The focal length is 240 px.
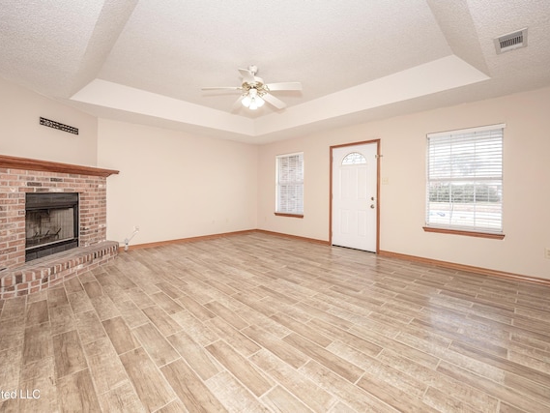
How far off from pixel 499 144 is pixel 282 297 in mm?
3679

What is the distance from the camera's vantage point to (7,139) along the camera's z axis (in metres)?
2.89

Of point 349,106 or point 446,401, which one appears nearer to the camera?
point 446,401

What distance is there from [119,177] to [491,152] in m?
6.09

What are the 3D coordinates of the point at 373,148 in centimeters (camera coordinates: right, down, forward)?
(187, -111, 473)

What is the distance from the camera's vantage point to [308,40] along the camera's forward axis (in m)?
2.73

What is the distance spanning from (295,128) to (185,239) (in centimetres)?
344

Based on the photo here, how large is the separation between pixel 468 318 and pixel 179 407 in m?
2.51

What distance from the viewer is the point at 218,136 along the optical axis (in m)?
5.79

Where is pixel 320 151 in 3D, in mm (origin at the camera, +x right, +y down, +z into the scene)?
(1013, -1245, 5538)

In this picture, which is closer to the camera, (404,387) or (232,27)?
(404,387)

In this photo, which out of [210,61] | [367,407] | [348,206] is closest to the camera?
[367,407]

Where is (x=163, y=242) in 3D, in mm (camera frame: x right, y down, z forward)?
(-2388, 764, 5103)

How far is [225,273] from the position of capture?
3.42 metres

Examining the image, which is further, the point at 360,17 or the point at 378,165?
the point at 378,165

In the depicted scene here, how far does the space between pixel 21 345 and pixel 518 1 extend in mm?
4422

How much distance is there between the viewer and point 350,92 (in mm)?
4048

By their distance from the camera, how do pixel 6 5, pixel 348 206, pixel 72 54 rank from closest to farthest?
pixel 6 5
pixel 72 54
pixel 348 206

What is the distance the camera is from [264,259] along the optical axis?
4.15 meters

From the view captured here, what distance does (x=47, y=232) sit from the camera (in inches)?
135

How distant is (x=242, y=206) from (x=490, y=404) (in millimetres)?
5805

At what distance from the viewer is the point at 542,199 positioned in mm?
3268

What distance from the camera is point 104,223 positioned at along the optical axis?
4256 mm
